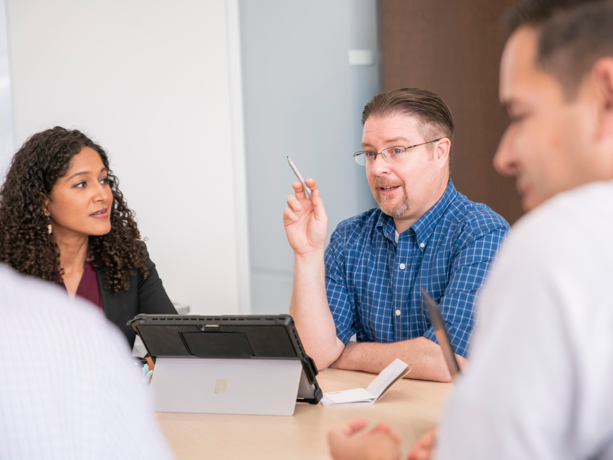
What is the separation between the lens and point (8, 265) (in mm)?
2167

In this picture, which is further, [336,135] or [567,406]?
[336,135]

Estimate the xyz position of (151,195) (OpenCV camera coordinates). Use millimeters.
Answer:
(-806, -178, 3031)

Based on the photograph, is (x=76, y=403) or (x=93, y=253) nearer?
(x=76, y=403)

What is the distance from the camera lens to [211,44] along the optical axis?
3.08m

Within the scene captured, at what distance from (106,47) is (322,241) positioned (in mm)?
1751

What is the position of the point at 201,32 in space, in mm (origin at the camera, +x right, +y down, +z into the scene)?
(-552, -1039, 3062)

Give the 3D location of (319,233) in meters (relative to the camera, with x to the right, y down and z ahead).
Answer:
(0.04, 0.01, 1.87)

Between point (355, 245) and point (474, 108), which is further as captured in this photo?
point (474, 108)

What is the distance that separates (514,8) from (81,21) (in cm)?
265

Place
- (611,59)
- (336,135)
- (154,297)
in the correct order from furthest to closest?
(336,135) > (154,297) > (611,59)

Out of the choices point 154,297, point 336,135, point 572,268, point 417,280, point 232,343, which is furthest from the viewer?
point 336,135

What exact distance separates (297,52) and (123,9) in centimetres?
92

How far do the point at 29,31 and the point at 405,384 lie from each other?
2449mm

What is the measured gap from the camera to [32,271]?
7.10ft

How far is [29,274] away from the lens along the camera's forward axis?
7.11 ft

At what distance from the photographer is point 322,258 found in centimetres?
189

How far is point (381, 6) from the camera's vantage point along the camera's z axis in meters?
3.18

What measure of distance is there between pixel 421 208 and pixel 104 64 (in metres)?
1.84

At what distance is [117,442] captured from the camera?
0.54 m

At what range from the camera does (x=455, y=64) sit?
10.7 feet

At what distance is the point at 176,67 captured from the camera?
120 inches

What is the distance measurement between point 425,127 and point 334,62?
4.42ft
